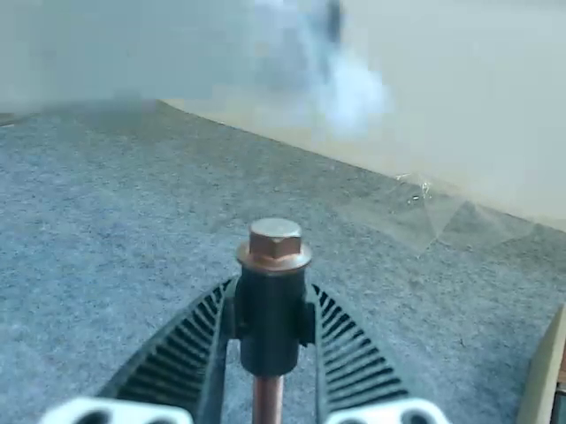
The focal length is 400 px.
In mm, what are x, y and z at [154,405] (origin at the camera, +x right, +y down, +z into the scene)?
(-26, 36, 75)

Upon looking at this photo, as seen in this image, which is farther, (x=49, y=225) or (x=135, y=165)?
(x=135, y=165)

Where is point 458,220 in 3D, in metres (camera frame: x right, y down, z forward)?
(0.173, 0.008, 0.420)

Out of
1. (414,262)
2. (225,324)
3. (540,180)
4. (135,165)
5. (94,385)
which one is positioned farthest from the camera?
(135,165)

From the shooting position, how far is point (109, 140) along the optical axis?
22.37 inches

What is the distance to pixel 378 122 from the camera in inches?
19.32

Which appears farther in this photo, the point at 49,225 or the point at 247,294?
the point at 49,225

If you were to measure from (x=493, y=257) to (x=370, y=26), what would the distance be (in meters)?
0.281

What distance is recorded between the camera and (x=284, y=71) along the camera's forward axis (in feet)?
1.772

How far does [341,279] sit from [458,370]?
0.108 metres

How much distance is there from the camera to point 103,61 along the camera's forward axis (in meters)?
0.715

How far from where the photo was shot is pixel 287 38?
51.7cm

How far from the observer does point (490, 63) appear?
39.8 cm

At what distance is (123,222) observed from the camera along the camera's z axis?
387 mm

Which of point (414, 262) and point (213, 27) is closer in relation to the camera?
point (414, 262)

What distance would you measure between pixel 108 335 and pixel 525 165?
0.415 m

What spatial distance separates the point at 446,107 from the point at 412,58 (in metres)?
0.065

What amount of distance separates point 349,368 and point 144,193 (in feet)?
1.299

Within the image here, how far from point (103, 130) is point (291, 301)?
1.907ft

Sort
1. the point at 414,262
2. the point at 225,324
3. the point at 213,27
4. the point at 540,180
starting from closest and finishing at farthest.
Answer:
the point at 225,324
the point at 414,262
the point at 540,180
the point at 213,27

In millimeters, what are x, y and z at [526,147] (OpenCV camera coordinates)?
(237, -67, 408)

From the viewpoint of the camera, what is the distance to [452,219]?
0.421m

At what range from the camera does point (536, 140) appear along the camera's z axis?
40.1 cm
